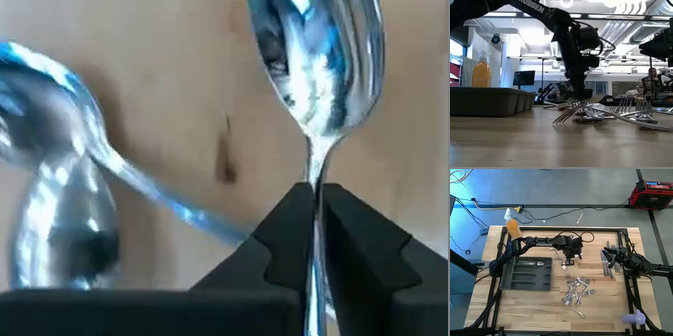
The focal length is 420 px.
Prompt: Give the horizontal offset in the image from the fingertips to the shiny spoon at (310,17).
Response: 0.3 centimeters left

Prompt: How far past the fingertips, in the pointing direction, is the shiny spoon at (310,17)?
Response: approximately 1.0 centimeters

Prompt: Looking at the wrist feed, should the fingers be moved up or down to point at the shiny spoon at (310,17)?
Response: up

